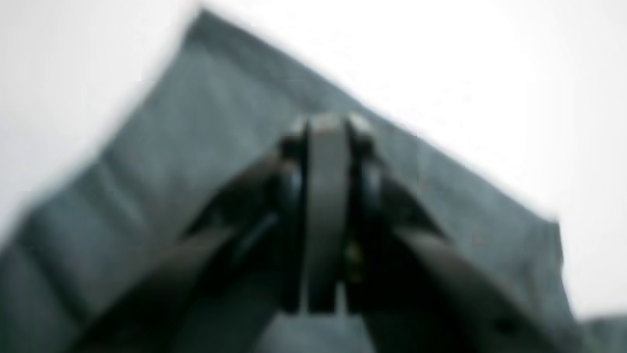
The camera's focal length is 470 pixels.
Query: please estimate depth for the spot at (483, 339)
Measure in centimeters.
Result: It's 5.9 cm away.
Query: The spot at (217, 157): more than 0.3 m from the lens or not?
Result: nope
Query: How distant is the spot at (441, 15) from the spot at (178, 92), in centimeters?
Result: My estimate is 11.4 cm.
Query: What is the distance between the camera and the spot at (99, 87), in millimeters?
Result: It's about 178 mm away.
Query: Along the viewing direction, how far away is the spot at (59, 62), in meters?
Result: 0.178 m, roughly.
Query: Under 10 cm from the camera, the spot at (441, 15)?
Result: nope
